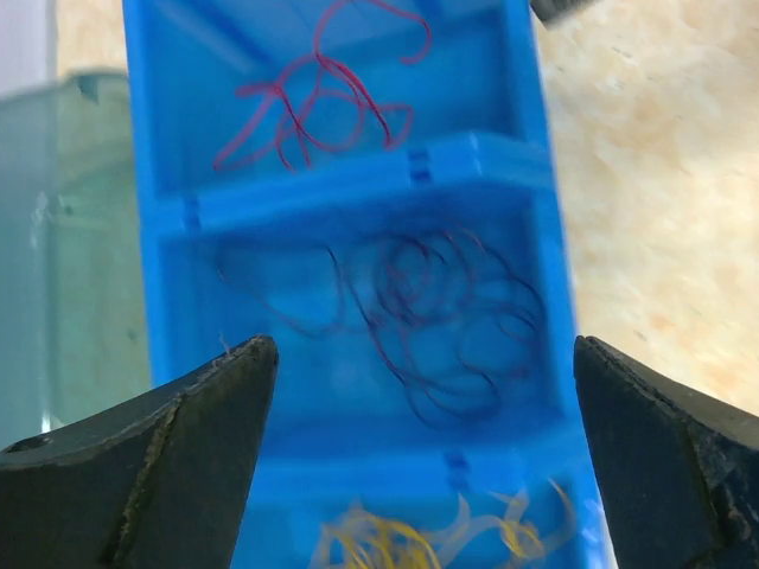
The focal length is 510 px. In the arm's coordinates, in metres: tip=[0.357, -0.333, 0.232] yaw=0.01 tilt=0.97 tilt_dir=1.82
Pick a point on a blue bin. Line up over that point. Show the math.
Blue bin: at (210, 46)
Going straight down, the gripper lands at: (523, 332)
Offset right in the image ~ -0.209 m
Offset up in the image ~ 0.200 m
Image right, in the arm's axes = (cos(yaw), sin(yaw)) = (cos(0.01), sin(0.01)) = (1.000, 0.010)
Image up, in the arm's axes = (-sin(yaw), cos(yaw)) = (-0.010, 1.000)
Move = offset right * image right + offset up * image up = -0.209 * (1.000, 0.010) + 0.200 * (-0.010, 1.000) = (-0.211, 0.198) m
Goal = tip + move = (0.357, -0.333) + (-0.211, 0.198) = (0.146, -0.135) m
Length of the move = sqrt((-0.211)**2 + 0.198**2) = 0.289 m
Lined up before moving (within 0.02 m)? 0.289 >= 0.02, so no
